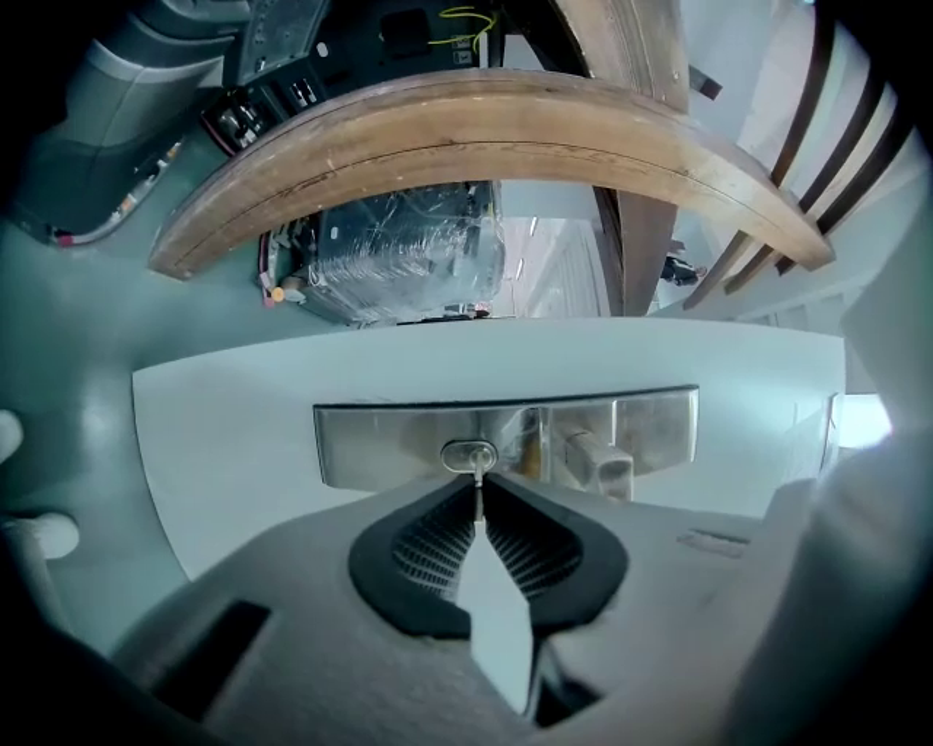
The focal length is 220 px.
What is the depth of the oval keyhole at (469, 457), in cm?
14.3
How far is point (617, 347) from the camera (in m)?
0.134
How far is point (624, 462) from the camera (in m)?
0.105
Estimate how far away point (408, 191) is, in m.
0.703
